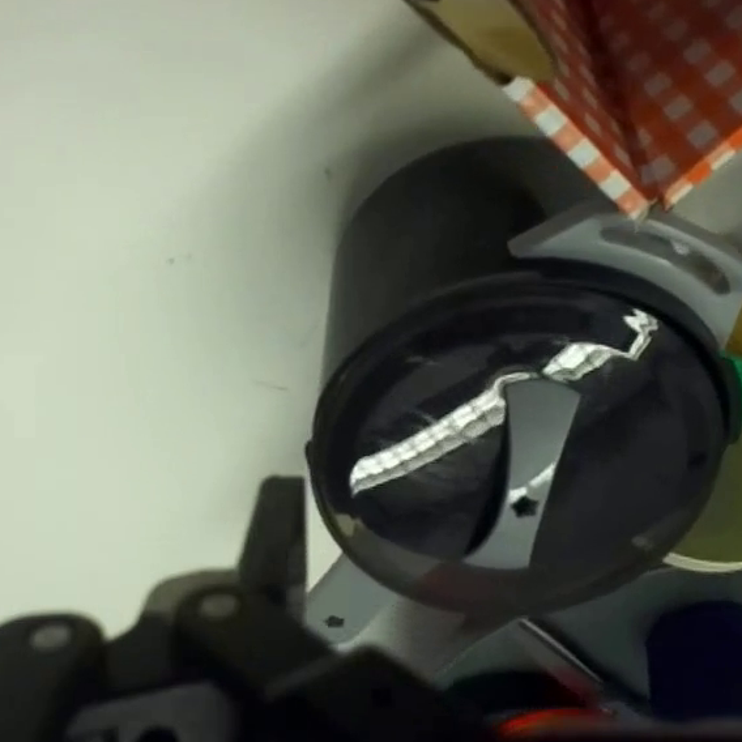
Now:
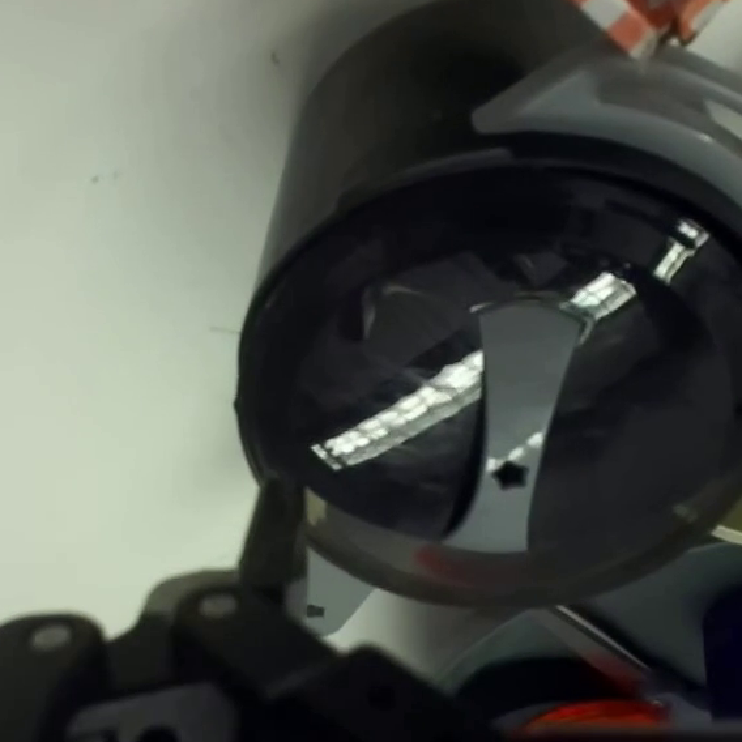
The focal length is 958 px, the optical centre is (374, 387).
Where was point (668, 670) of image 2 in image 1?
[616, 683]
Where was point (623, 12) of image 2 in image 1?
[626, 189]
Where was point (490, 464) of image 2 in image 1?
[510, 498]
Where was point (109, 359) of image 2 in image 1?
[159, 407]
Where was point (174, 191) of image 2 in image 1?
[232, 271]
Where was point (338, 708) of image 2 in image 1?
on the gripper
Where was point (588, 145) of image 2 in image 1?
[592, 269]
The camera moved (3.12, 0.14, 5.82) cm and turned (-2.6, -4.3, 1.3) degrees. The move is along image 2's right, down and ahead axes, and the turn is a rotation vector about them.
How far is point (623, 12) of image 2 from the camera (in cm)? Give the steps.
Same point in image 1: (626, 189)
Lens distortion: small
Corrected for the turn = (626, 189) rotated by (2.6, 4.3, -1.3) degrees = (703, 131)
Disparity in y = 131 - 12 = 119 px
Pixels from centre = 131 - 387 = -256 px
Depth = (focal length * move down - pixels from centre * move ahead) / disparity = (958 * 0.14 - (-256) * 5.82) / 119 = (134.12 - (-1489.92)) / 119 = 1624.04 / 119 = 13.6 cm
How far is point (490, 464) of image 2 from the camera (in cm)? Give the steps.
Same point in image 1: (510, 498)
Lens distortion: small
Corrected for the turn = (510, 498) rotated by (2.6, 4.3, -1.3) degrees = (586, 451)
Disparity in x = 586 - 490 = 96 px
Pixels from centre = 586 - 374 = 212 px
Depth = (focal length * move right - pixels from centre * move ahead) / disparity = (958 * 3.12 - 212 * 5.82) / 96 = (2988.96 - 1233.84) / 96 = 1755.12 / 96 = 18.3 cm
